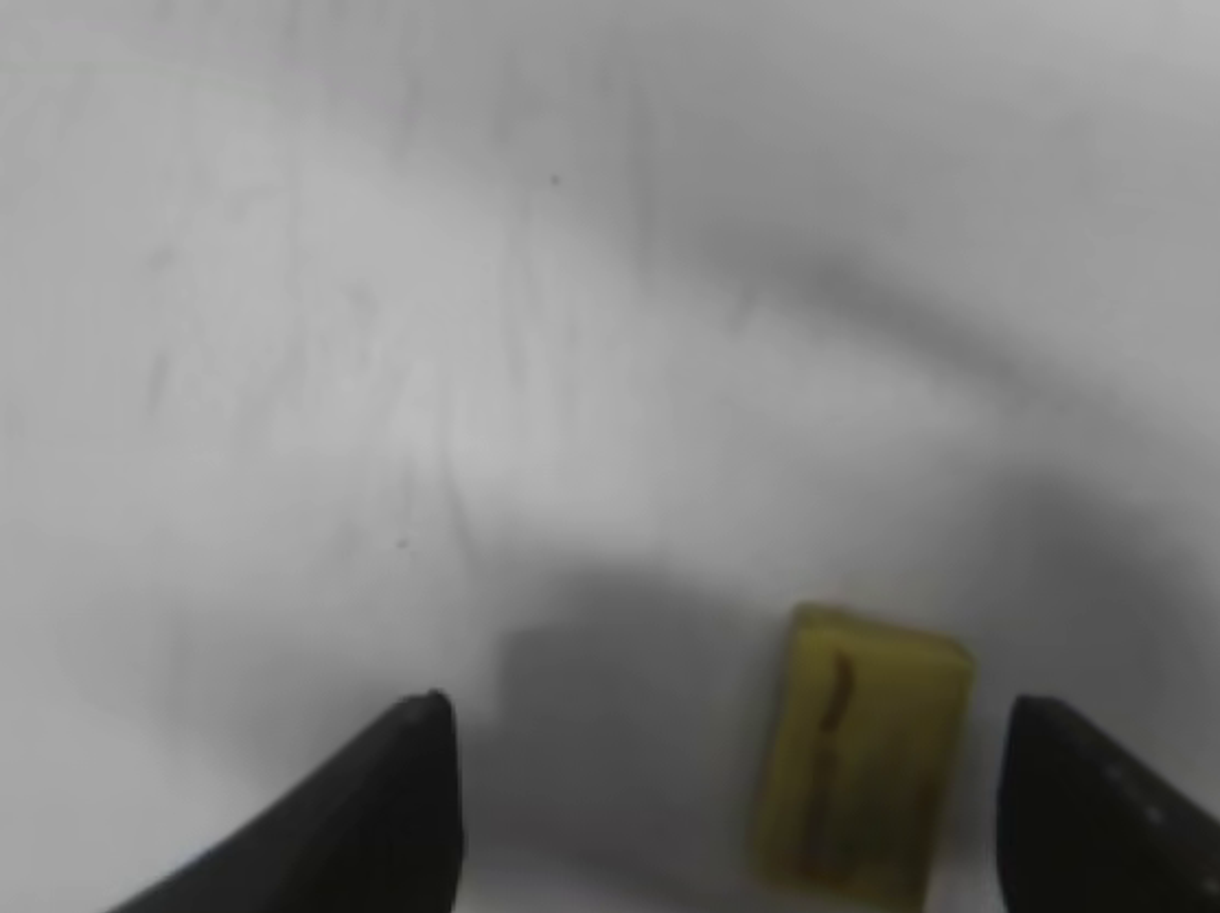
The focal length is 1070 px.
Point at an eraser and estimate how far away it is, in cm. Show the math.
Location: (859, 758)
Opposite edges: (829, 897), (888, 625)
Apparent size = √((888 − 829)² + (897 − 625)²) = 278 px
True size ≈ 3.3 cm
Depth = focal length × true size / apparent size = 1070 × 3.3 / 278 = 12.7 cm
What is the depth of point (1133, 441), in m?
0.134
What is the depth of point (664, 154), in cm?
13.1
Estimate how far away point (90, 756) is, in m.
0.143
